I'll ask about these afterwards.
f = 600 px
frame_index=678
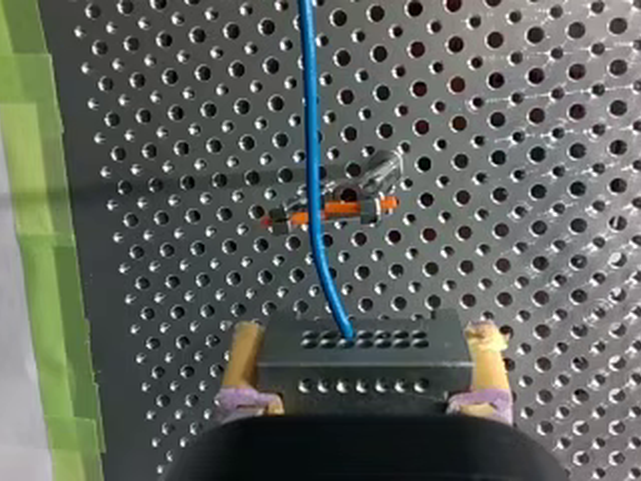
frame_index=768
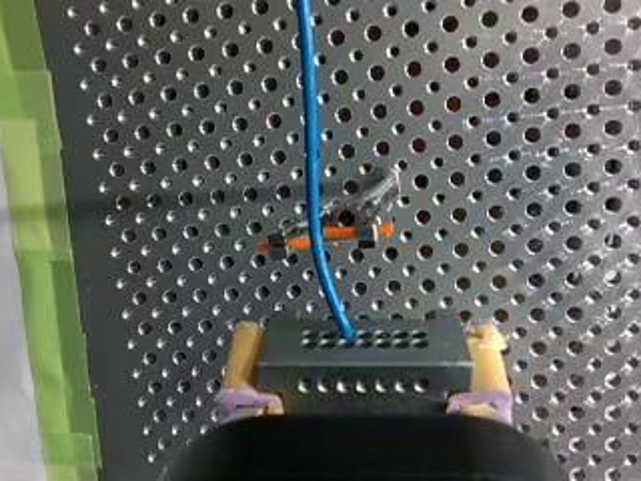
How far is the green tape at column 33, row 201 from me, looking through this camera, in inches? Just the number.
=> 14.8
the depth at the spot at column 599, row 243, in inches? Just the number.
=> 11.9
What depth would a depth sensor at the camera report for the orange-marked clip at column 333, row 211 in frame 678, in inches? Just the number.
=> 7.3
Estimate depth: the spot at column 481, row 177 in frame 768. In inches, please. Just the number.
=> 12.2
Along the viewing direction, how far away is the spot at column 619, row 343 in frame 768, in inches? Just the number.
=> 12.2
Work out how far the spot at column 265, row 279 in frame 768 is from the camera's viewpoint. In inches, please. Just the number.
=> 13.7
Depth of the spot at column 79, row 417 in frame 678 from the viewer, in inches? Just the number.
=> 15.8
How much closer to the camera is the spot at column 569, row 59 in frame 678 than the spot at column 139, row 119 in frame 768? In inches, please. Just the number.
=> 2.3
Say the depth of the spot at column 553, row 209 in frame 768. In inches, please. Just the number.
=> 12.0
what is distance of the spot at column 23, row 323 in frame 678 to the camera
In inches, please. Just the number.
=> 15.6
